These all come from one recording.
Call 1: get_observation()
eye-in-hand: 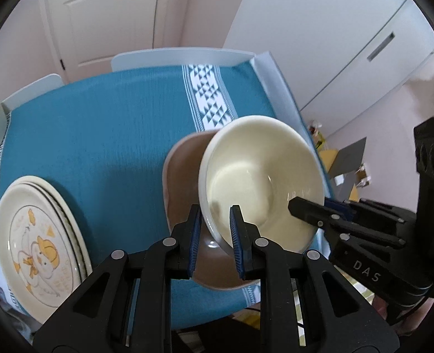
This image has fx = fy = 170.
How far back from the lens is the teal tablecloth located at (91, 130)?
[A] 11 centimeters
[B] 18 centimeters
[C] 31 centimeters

B

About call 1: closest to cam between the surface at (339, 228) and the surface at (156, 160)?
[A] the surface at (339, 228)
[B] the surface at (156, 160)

A

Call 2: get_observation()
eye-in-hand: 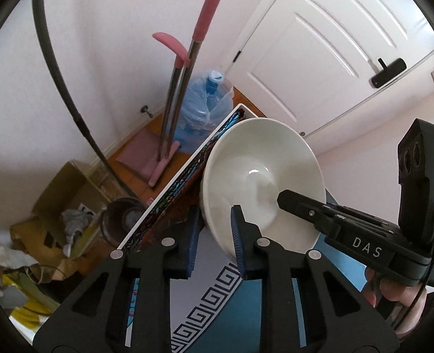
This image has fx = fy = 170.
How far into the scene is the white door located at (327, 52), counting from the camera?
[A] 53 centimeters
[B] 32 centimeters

A

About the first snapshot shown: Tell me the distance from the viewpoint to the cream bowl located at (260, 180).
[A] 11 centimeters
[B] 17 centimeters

B

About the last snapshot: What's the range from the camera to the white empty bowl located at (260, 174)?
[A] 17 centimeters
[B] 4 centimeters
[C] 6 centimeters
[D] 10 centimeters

A

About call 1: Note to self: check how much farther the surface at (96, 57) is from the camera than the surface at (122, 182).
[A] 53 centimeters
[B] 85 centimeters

A

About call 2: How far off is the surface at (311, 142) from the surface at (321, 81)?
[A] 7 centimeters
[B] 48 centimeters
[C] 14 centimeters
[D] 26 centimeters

B

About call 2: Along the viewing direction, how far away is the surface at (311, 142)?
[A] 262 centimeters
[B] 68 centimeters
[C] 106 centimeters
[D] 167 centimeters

C

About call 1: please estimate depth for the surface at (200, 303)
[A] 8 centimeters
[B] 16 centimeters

B

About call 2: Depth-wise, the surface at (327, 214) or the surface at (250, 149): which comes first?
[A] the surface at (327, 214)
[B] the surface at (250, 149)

A

